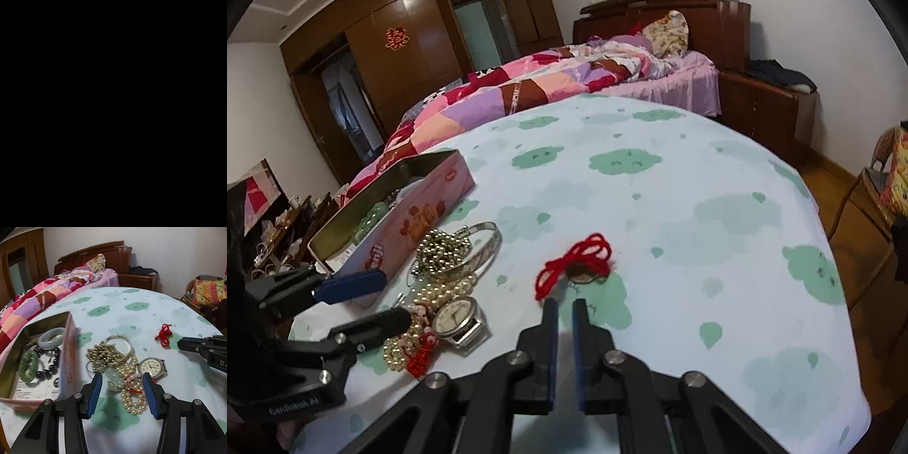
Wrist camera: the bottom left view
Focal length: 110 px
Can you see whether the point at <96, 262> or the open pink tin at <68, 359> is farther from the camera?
The point at <96, 262>, by depth.
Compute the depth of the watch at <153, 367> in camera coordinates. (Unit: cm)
Roughly 13.7 centimeters from the viewpoint.
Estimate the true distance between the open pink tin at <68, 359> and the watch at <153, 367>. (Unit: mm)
About 121 millimeters.
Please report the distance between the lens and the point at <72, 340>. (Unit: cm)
Maybe 19.3 centimeters.
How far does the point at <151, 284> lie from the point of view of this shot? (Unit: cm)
The camera is 128.0 centimeters from the point at <151, 284>.
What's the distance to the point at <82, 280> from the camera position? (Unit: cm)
I'd say 110.3 centimeters.
